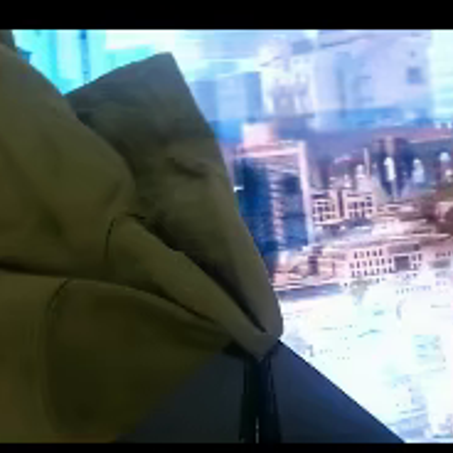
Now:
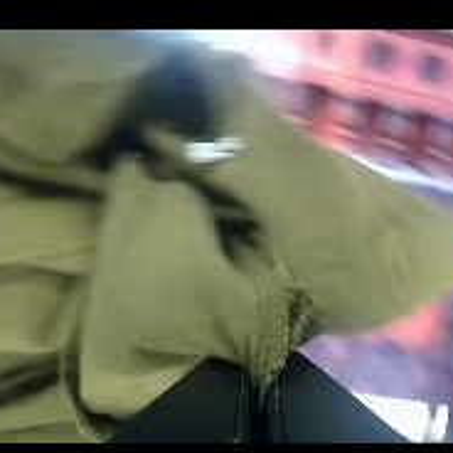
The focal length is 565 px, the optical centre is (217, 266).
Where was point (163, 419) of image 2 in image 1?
on the gripper
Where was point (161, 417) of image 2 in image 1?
on the gripper
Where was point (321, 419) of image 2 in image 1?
on the gripper
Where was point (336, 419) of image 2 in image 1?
on the gripper
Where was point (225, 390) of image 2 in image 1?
on the gripper
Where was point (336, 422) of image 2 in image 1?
on the gripper
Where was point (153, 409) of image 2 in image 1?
on the gripper
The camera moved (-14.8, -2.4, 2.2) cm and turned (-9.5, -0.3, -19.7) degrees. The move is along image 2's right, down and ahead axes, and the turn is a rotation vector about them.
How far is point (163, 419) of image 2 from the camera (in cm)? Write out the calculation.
Same point in image 1: it moves with the camera, so can't triangulate
Depth by eye ≈ 10.9 cm
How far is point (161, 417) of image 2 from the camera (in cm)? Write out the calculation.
Same point in image 1: it moves with the camera, so can't triangulate
Depth by eye ≈ 11.0 cm
